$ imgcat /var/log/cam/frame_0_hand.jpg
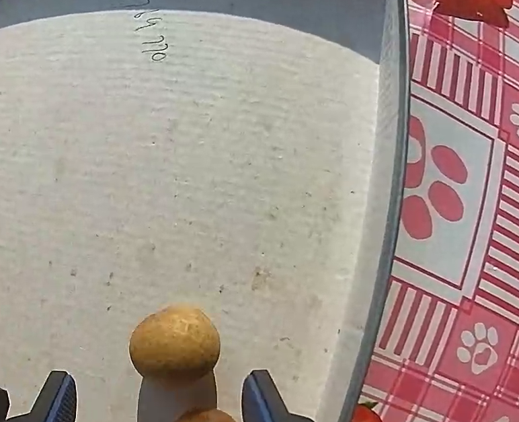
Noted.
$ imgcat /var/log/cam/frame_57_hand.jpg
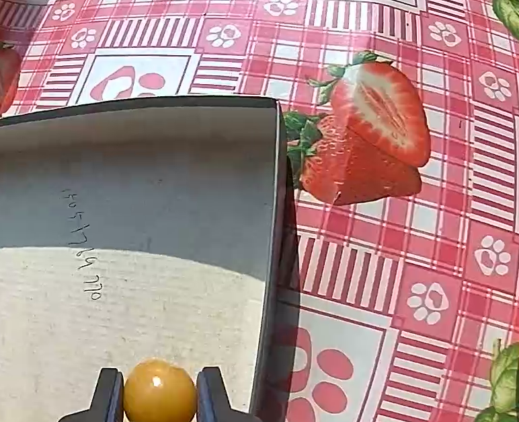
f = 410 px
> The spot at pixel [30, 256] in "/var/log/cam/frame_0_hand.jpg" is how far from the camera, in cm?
13.8
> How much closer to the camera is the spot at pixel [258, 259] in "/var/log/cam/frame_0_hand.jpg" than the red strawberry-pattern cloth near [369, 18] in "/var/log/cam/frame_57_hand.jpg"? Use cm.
7.9
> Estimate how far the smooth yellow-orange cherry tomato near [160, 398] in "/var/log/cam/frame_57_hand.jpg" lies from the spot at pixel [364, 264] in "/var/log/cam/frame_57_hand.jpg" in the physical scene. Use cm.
10.9
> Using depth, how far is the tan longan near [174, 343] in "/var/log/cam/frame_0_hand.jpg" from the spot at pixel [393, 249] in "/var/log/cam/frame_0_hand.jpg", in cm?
6.6
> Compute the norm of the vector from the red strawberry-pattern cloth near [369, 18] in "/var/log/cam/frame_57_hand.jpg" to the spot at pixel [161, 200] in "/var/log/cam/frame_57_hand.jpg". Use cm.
15.7
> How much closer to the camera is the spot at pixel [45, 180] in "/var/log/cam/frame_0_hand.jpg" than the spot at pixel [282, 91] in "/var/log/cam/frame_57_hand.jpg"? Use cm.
6.8
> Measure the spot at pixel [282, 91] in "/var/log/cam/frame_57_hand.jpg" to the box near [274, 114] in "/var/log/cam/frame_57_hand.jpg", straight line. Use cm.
4.7
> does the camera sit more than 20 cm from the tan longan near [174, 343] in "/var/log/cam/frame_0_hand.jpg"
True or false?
false
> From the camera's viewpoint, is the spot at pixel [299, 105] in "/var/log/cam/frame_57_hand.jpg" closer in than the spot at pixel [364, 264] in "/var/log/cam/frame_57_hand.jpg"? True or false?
false
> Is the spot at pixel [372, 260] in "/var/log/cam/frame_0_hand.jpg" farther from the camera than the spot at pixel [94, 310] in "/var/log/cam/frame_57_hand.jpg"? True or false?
false
